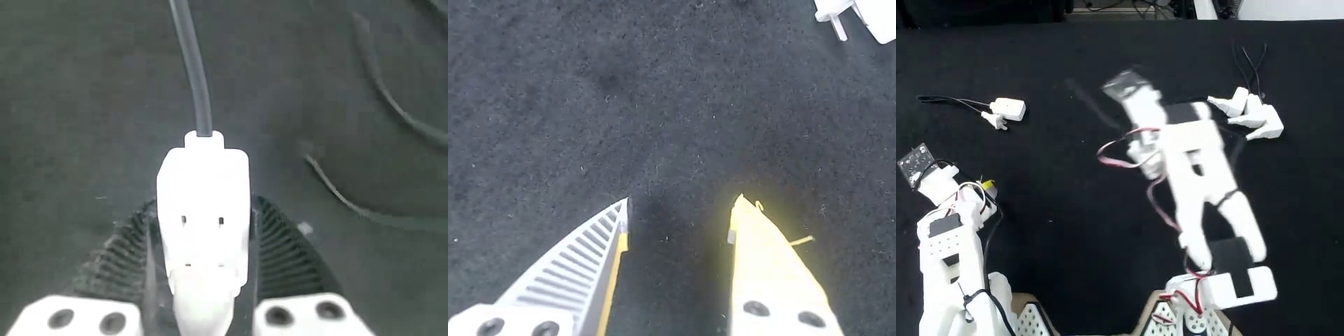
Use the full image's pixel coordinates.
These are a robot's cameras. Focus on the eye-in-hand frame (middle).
**Question:** If you stretched a string from the plug at (834, 11) straight to the spot at pixel (591, 239), how long would it be?
(a) 7.3 centimetres (b) 15.8 centimetres
**Answer:** b

**Question:** Can you tell if the plug at (834, 11) is more than 37 centimetres away from the camera?
(a) No (b) Yes
**Answer:** a

**Question:** Estimate the true distance between the spot at pixel (562, 175) and the spot at pixel (716, 272).
(a) 36.6 centimetres (b) 8.3 centimetres (c) 13.6 centimetres (d) 22.3 centimetres
**Answer:** b

**Question:** Is it the spot at pixel (633, 226) or the spot at pixel (577, 281) that's closer to the camera?
(a) the spot at pixel (577, 281) (b) the spot at pixel (633, 226)
**Answer:** a

**Question:** I need to know if the spot at pixel (795, 215) is closer than 20 centimetres to the camera.
(a) No (b) Yes
**Answer:** b

**Question:** Depth estimate for the spot at pixel (716, 272), please.
(a) 25.8 centimetres (b) 14.9 centimetres
**Answer:** b

